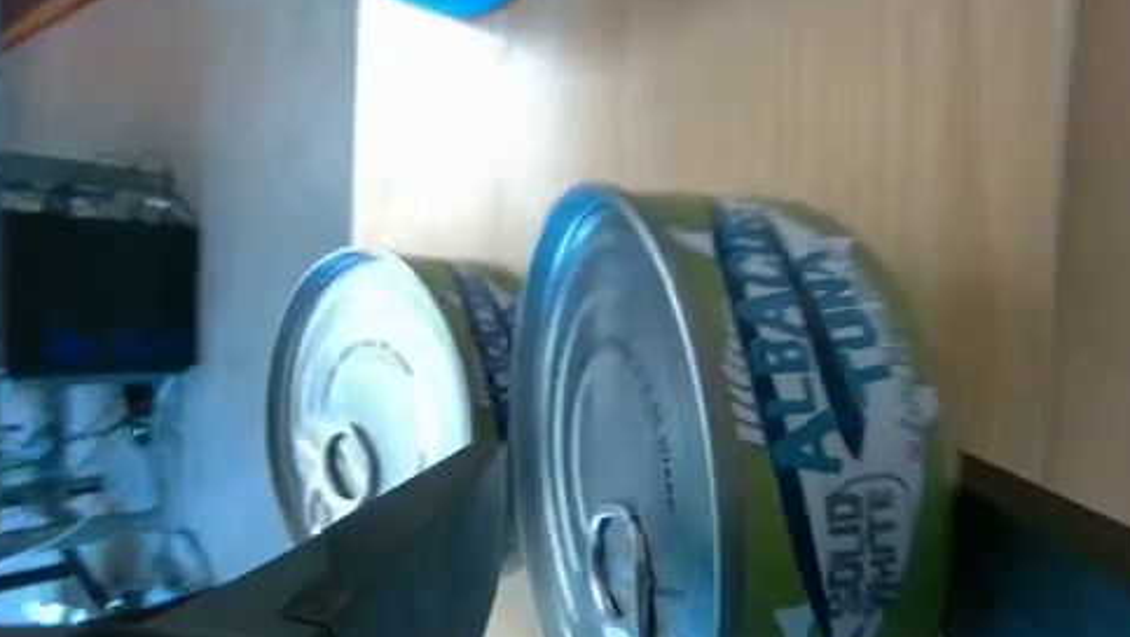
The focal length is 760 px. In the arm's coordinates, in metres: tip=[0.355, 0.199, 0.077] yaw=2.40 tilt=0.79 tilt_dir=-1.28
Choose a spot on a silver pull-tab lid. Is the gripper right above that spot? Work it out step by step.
Silver pull-tab lid: at (590, 478)
Going straight down, the gripper lands at: (713, 476)
Gap right in the picture ≈ -0.013 m
Gap up in the picture ≈ 0.001 m
Picture right, in the arm's axes = (cos(yaw), sin(yaw)) = (cos(2.40), sin(2.40)) = (-0.737, 0.675)
Picture up, in the arm's axes = (-sin(yaw), cos(yaw)) = (-0.675, -0.737)
Move = gap right × picture right + gap up × picture up = -0.013 × (-0.737, 0.675) + 0.001 × (-0.675, -0.737) = (0.009, -0.010) m
New position = tip + move = (0.355, 0.199) + (0.009, -0.010) = (0.364, 0.189) m
Length of the move = √(0.009² + (-0.010)²) = 0.013 m
Lined up (within 0.02 m)? 0.013 < 0.02, so yes
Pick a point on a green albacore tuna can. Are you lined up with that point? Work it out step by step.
Green albacore tuna can: at (801, 385)
Going straight down, the gripper lands at: (713, 476)
Gap right in the picture ≈ 0.023 m
Gap up in the picture ≈ 0.015 m
Picture right, in the arm's axes = (cos(yaw), sin(yaw)) = (cos(2.40), sin(2.40)) = (-0.737, 0.675)
Picture up, in the arm's axes = (-sin(yaw), cos(yaw)) = (-0.675, -0.737)
Move = gap right × picture right + gap up × picture up = 0.023 × (-0.737, 0.675) + 0.015 × (-0.675, -0.737) = (-0.027, 0.004) m
New position = tip + move = (0.355, 0.199) + (-0.027, 0.004) = (0.328, 0.203) m
Length of the move = √((-0.027)² + 0.004²) = 0.027 m
Lined up (within 0.02 m)? 0.027 ≥ 0.02, so no
